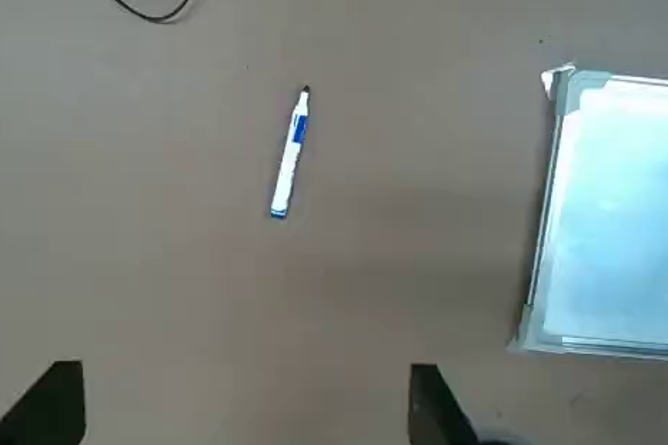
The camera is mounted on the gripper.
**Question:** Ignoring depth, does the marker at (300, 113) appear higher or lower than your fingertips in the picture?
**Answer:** Higher

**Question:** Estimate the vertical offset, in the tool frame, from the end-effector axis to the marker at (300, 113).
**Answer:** Up 3.1 inches

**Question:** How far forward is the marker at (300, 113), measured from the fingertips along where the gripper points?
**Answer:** 16.1 inches

